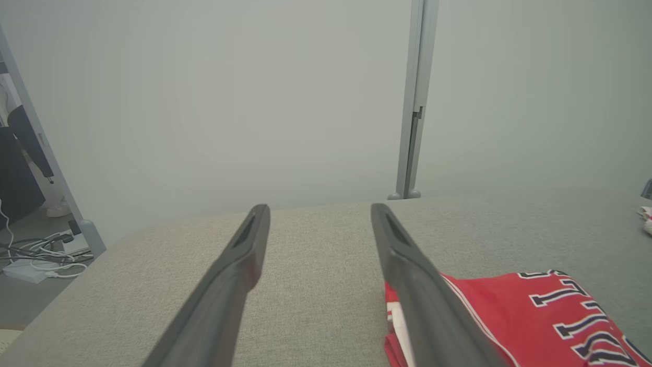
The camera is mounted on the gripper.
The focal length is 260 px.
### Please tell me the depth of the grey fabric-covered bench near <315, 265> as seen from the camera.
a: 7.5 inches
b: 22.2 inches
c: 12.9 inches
c

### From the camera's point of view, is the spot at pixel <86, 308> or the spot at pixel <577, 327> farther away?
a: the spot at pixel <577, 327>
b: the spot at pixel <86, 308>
b

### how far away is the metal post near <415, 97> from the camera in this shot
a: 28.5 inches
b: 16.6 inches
a

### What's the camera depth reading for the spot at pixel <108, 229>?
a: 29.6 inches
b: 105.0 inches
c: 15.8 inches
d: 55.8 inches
a

